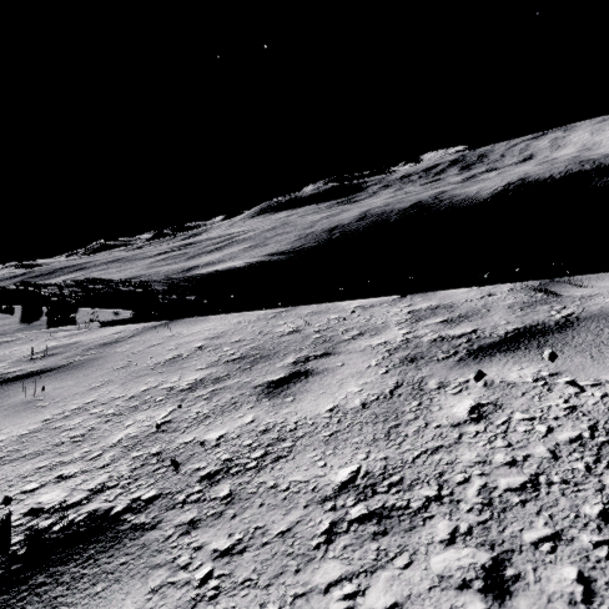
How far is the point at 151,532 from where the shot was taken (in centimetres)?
116

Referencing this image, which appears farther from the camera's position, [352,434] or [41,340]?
[41,340]

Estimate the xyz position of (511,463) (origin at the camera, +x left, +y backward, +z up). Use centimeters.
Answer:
(-60, -109, -46)

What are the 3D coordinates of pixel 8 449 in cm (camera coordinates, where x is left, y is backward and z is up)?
(151, -213, -76)

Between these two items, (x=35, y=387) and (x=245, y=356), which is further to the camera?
(x=35, y=387)

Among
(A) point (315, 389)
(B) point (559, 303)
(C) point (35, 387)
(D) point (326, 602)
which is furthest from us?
(C) point (35, 387)

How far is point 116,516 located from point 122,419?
1.00 meters

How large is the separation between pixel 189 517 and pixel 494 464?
3.02ft

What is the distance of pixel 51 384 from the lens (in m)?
3.27

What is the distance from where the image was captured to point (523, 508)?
0.91 metres

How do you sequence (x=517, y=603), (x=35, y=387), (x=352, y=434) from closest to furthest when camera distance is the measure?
(x=517, y=603) < (x=352, y=434) < (x=35, y=387)

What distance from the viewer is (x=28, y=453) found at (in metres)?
2.02

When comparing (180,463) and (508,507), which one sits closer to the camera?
(508,507)

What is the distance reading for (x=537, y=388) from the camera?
59.3 inches

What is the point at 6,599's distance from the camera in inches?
40.3

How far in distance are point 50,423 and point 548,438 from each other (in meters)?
2.59

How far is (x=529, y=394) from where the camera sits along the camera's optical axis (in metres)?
1.47

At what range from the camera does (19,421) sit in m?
2.62

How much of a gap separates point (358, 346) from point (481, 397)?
1196 millimetres

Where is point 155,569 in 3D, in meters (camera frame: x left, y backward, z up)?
(0.38, -1.00, -0.68)

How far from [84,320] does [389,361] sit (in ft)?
40.7

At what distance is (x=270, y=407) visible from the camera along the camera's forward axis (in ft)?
6.32

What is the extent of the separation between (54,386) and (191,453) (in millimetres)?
2187
